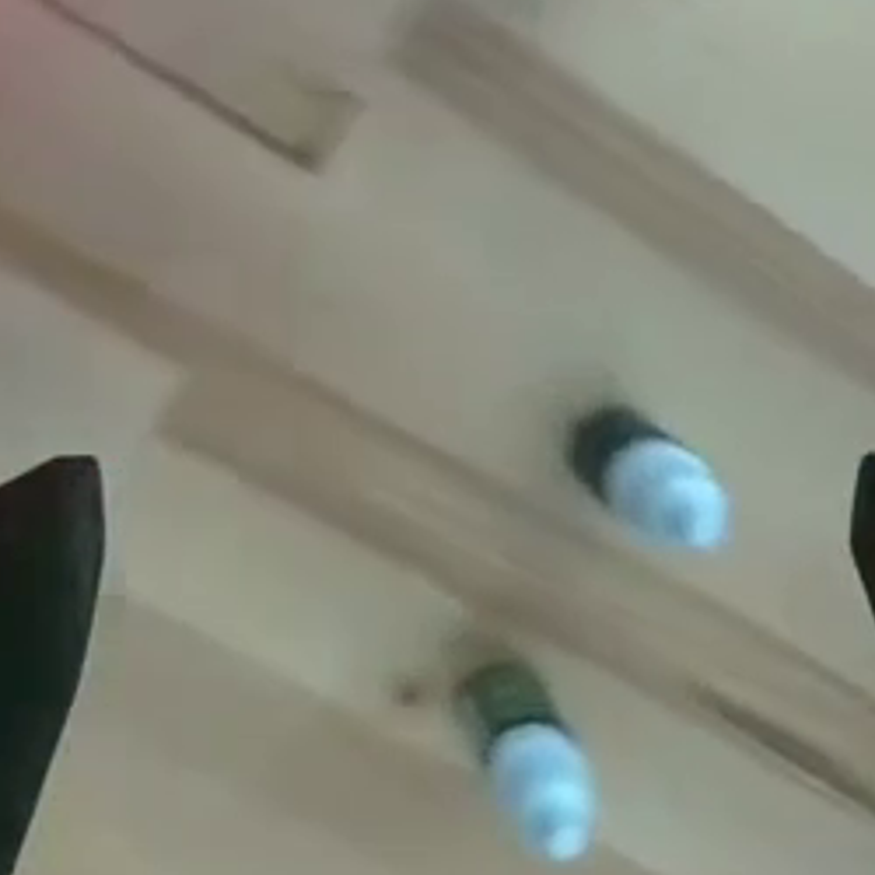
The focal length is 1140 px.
Test: the white cap at (540, 768) width greater than 4 centimetres?

no

Estimate depth: the white cap at (540, 768). No need to be exact. Spell it out.

twenty centimetres

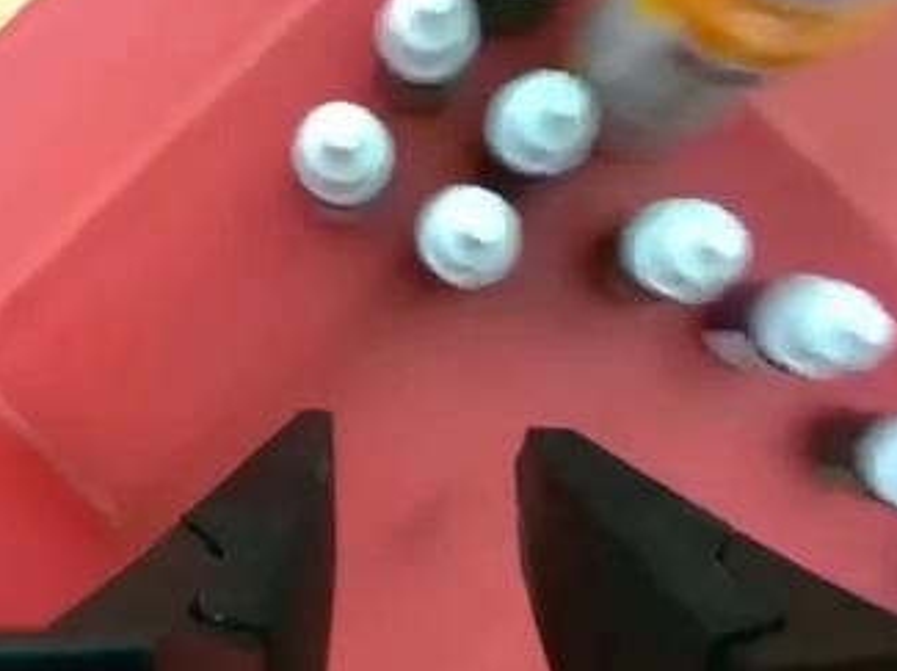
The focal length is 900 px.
Estimate depth: the white-capped bottle at (467, 225). No need to be exact. Spell it out.

sixteen centimetres

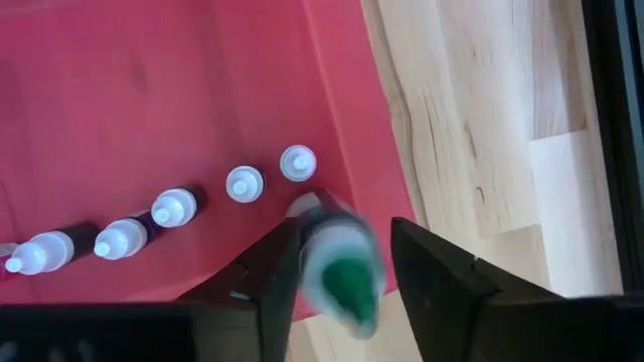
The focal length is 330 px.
Estimate depth: the white cap at (245, 181). No need to be exact. Spell it out.

fifteen centimetres

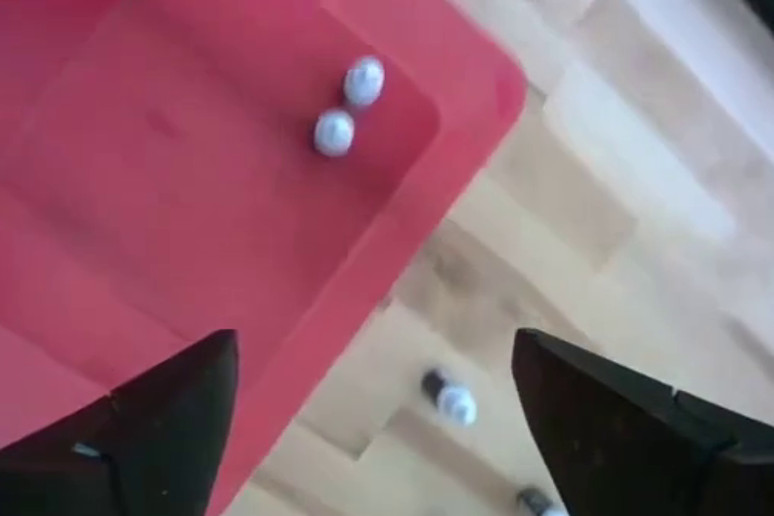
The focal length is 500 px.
Estimate depth: the white cap at (365, 74). No need to be exact. Spell it out.

twenty-two centimetres

